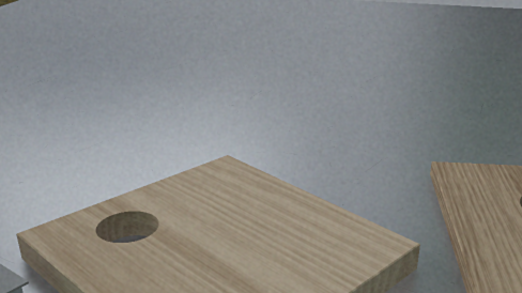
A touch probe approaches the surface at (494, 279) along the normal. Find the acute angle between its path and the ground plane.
90 degrees
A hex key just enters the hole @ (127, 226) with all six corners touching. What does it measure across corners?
2.6 cm
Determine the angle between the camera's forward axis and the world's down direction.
66 degrees
